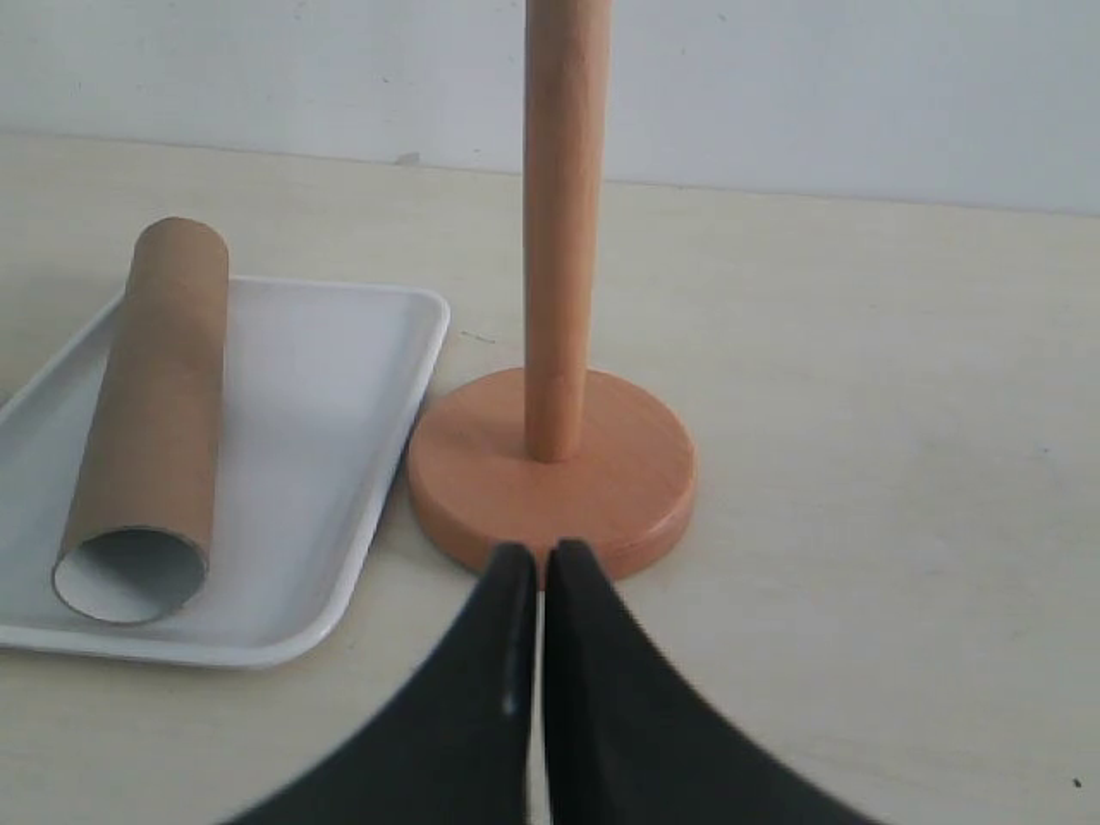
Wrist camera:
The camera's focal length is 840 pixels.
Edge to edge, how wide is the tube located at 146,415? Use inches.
2.1 inches
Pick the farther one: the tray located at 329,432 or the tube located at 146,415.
the tray
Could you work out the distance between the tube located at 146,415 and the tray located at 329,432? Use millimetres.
87 millimetres
